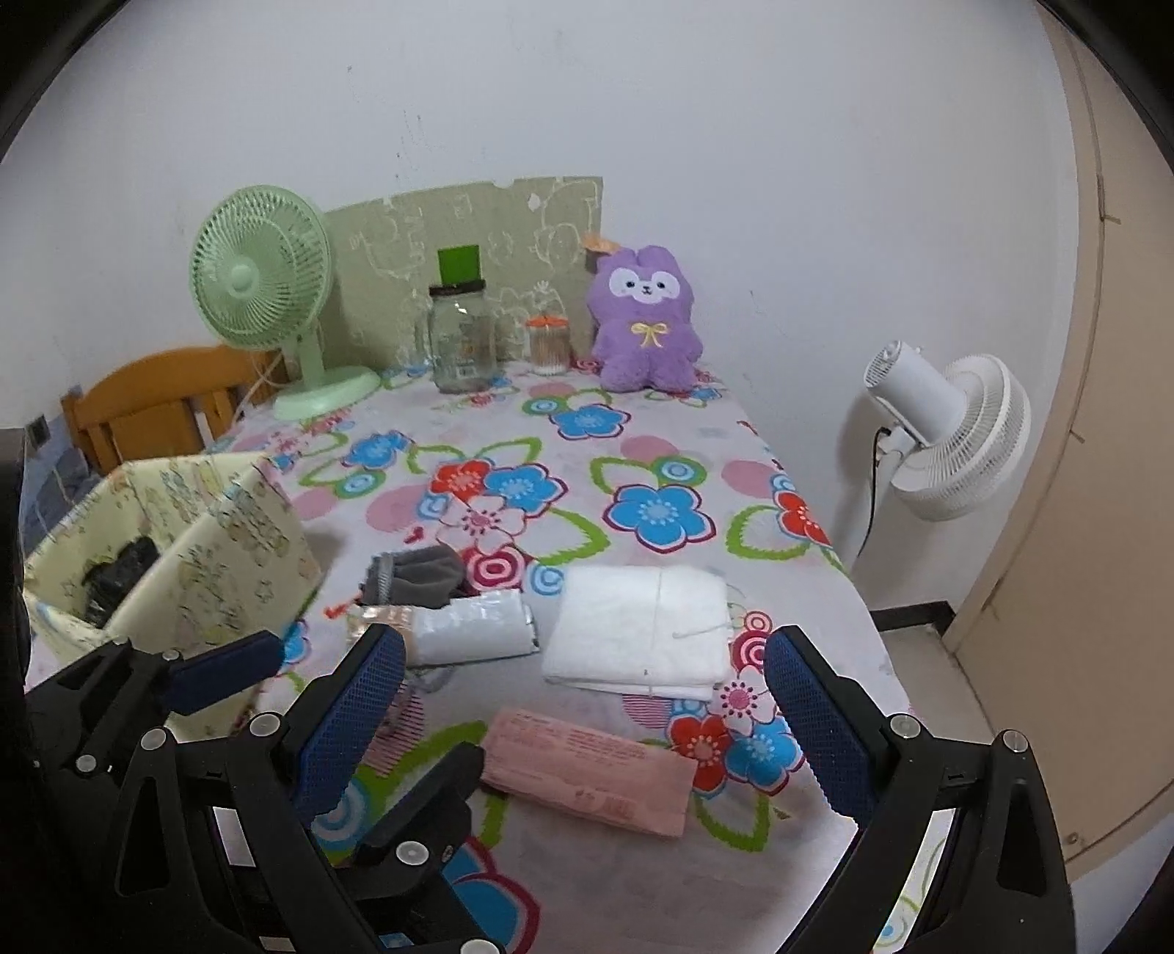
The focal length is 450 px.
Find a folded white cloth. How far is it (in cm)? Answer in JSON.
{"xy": [640, 632], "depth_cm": 21.1}
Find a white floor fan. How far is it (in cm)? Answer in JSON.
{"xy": [946, 433], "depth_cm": 49.6}
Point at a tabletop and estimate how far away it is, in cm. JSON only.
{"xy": [661, 441], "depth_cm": 42.9}
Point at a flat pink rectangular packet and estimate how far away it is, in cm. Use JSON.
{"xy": [591, 770], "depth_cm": 16.4}
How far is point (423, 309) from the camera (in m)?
0.628
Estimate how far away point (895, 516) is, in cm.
84.2
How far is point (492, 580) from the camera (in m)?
0.273
